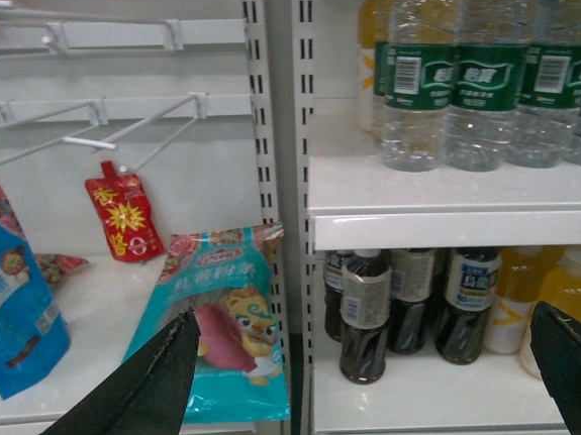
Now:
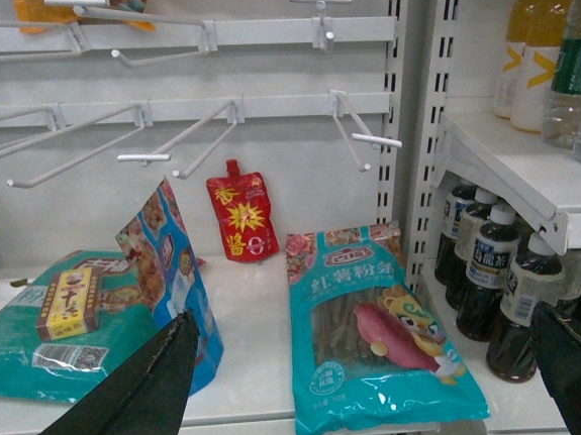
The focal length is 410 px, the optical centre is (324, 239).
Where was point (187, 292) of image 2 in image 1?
[11, 292]
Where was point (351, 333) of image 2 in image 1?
hidden
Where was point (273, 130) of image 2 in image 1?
[144, 132]
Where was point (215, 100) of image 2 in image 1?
[75, 102]
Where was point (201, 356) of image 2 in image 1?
[23, 356]
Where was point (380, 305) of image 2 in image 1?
[222, 305]
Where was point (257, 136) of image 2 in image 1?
[128, 138]
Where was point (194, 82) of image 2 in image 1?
[54, 84]
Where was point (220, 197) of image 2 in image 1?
[99, 198]
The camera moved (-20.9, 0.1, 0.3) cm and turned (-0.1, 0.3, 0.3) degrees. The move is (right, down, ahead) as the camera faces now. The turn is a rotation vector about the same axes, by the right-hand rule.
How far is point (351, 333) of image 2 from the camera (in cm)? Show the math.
Match in image 1: hidden, so can't triangulate
Estimated depth: about 50.2 cm
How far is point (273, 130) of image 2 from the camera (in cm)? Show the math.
Match in image 1: (144, 132)
Lens distortion: small
Without the rotation = (144, 132) rotated by (0.1, -0.3, -0.3) degrees = (141, 132)
Parallax in x = 141 - 273 = -132 px
Pixels from centre = 141 - 324 = -183 px
Depth = (focal length * move right - pixels from centre * move ahead) / parallax = (410 * (-20.9) - (-183) * 0.3) / (-132) = (-8569 - (-54.9)) / (-132) = -8514.1 / (-132) = 64.5 cm
